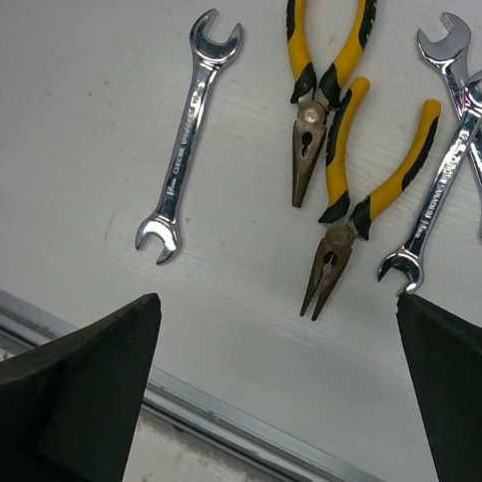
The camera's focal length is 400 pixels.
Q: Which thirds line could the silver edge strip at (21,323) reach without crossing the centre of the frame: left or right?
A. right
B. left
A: B
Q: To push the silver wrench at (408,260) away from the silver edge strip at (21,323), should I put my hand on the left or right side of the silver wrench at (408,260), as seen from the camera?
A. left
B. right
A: A
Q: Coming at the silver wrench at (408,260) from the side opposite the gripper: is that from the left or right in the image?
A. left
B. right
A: B
